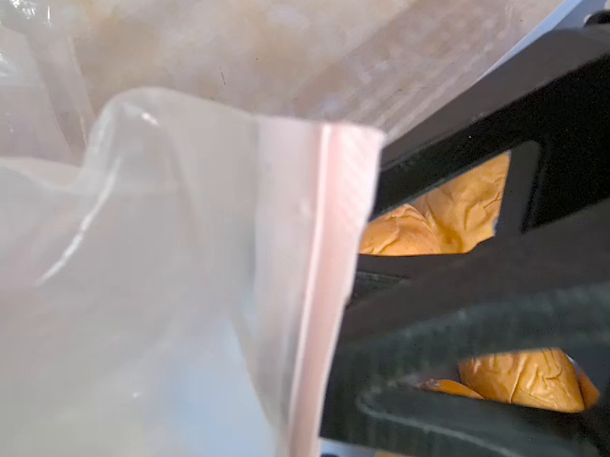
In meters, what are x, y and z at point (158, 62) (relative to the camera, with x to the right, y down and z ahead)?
(-0.080, -0.085, 0.255)

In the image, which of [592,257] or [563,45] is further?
[563,45]

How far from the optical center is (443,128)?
93mm

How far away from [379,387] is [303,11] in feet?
0.86

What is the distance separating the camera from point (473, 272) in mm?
67

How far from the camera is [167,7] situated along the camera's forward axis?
0.859 feet

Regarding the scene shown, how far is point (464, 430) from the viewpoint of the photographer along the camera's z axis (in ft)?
0.26

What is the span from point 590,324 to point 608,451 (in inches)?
1.53

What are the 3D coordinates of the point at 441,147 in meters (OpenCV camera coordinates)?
(0.027, -0.015, 0.091)

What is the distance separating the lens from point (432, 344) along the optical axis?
66 mm

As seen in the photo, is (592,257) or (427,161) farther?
(427,161)

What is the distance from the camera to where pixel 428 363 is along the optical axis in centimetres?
6.7

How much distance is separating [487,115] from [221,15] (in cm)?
22.0

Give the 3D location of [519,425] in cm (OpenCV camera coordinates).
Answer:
(3.8, 3.2, 8.2)

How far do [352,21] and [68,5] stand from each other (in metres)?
0.16

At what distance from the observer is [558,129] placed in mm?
96

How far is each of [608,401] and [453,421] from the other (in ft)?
0.10

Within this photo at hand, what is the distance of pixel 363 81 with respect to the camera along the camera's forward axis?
291 millimetres

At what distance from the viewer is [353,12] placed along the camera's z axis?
297 millimetres
